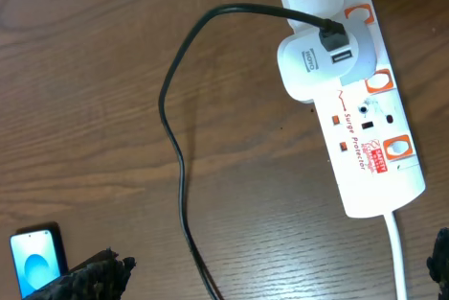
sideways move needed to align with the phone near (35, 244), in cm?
left by 27.6 centimetres

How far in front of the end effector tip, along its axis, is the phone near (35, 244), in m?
0.217 metres

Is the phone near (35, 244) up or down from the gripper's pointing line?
down

